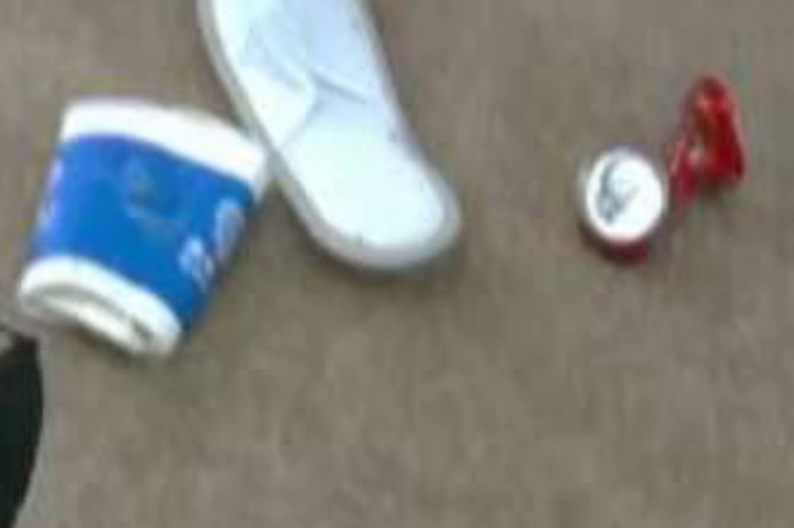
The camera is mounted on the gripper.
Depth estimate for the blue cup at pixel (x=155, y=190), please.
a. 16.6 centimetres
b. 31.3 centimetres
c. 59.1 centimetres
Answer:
c.
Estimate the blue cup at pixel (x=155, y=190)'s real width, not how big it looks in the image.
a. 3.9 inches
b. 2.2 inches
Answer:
a.
